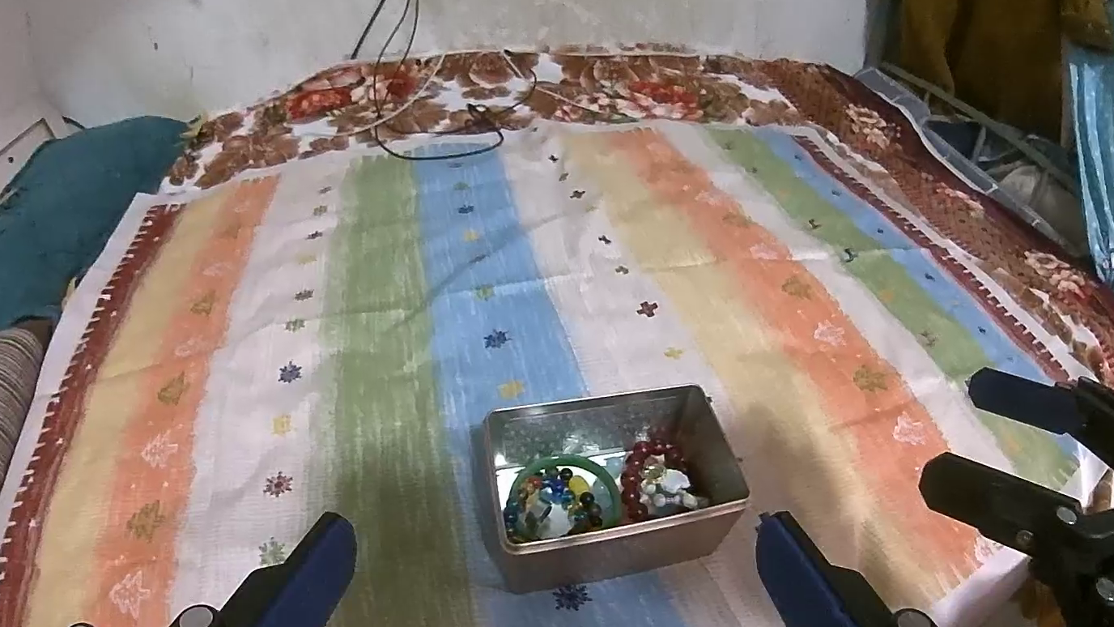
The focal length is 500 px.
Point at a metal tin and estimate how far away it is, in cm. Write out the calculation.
Location: (516, 436)
Opposite edges: (597, 397), (624, 573)
Apparent size = √((624 − 597)² + (573 − 397)²) = 178 px
Actual size ≈ 10.9 cm
Distance = focal length × actual size / apparent size = 500 × 10.9 / 178 = 30.6 cm
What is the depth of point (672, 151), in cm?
71.9
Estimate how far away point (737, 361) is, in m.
0.416
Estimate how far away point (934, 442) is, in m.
0.356
